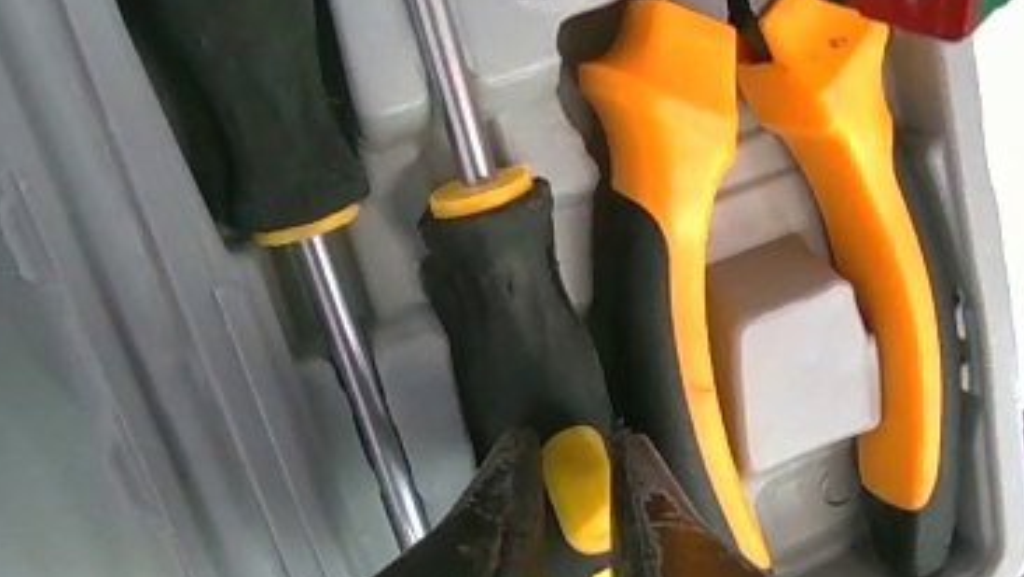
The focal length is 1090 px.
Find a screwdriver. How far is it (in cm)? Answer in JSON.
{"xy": [521, 351], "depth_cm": 14.1}
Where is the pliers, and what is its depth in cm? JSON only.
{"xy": [790, 51], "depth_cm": 15.5}
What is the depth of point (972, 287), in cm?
17.6
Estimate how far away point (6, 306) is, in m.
0.133
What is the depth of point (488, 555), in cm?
10.0
